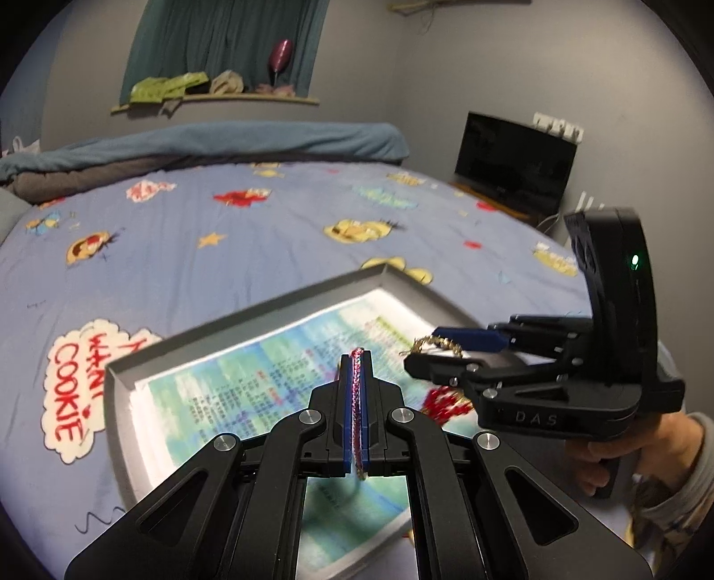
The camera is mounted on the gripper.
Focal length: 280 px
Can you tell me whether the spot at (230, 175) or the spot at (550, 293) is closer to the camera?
I'd say the spot at (550, 293).
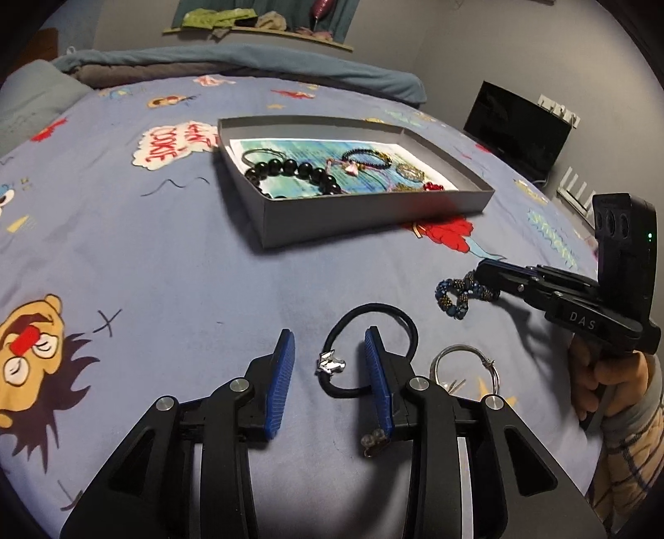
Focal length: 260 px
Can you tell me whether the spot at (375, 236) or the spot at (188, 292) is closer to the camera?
I'd say the spot at (188, 292).
